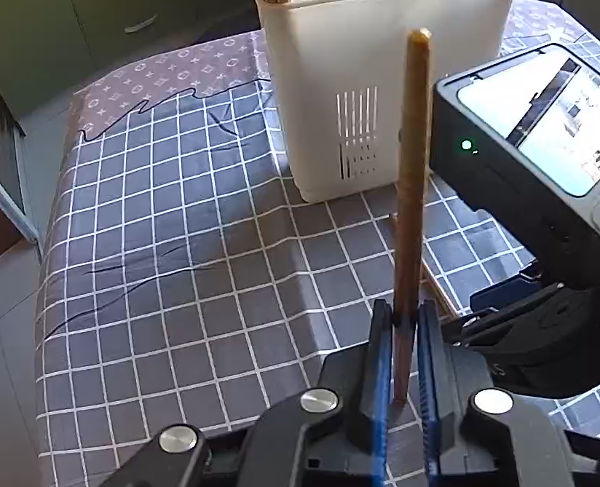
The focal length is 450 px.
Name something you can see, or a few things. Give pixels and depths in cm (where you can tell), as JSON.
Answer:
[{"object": "brown wooden chopstick", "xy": [413, 180]}, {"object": "white utensil caddy", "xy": [384, 70], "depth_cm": 23.0}, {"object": "table", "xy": [172, 253], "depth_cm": 31.6}]

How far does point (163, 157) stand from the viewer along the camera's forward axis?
370mm

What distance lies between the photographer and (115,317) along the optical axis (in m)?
0.293

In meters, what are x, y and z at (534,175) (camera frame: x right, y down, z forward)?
(0.061, -0.018, 0.104)

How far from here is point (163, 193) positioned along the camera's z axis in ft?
1.143

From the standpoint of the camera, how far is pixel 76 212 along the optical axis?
35.1 cm

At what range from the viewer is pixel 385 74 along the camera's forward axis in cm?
23.3

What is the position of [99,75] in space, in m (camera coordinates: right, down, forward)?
(-0.865, -0.655, 1.636)

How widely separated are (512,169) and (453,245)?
0.185 metres

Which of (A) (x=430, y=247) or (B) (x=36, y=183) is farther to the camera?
(B) (x=36, y=183)

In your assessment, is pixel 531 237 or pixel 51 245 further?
pixel 51 245

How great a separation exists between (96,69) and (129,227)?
1.616 meters

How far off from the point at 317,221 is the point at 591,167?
8.69 inches

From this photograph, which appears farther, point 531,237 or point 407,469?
point 407,469

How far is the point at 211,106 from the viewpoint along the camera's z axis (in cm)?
39.9

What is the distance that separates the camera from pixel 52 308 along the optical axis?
302mm

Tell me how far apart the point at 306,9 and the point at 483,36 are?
0.107 metres

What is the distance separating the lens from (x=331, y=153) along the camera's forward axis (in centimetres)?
27.9
